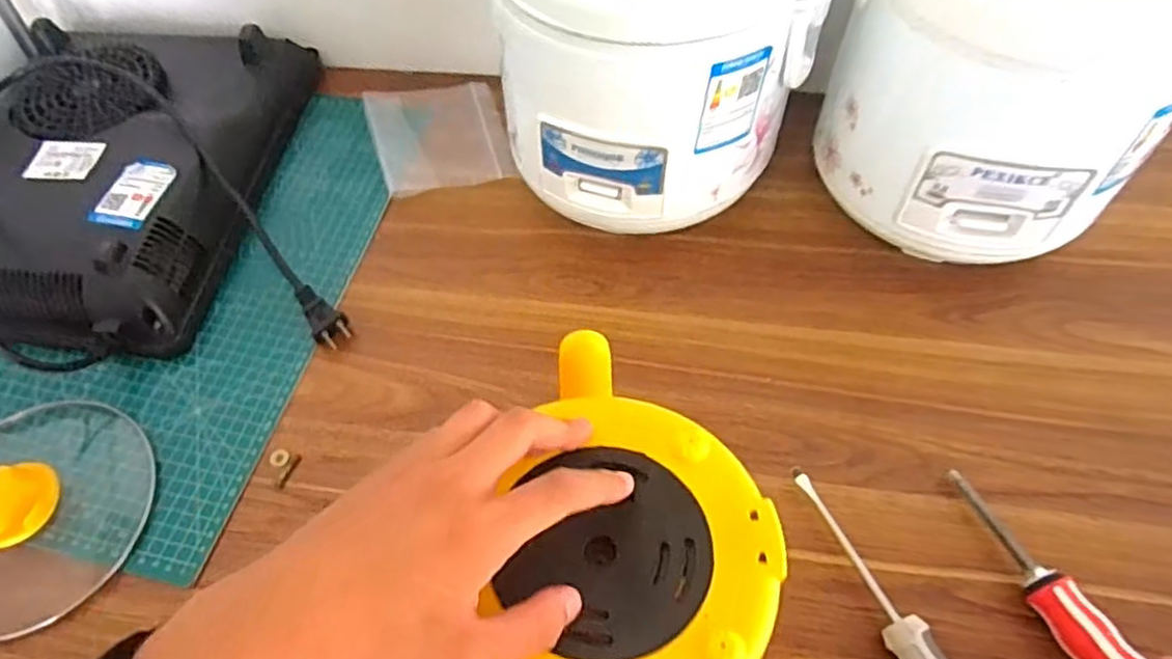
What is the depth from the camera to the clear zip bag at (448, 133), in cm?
62.4
